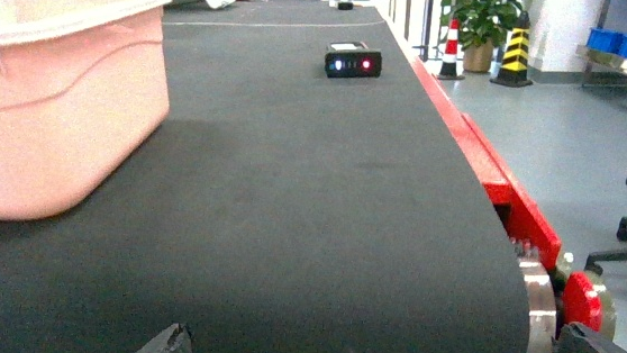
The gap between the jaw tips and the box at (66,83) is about 328 millimeters.
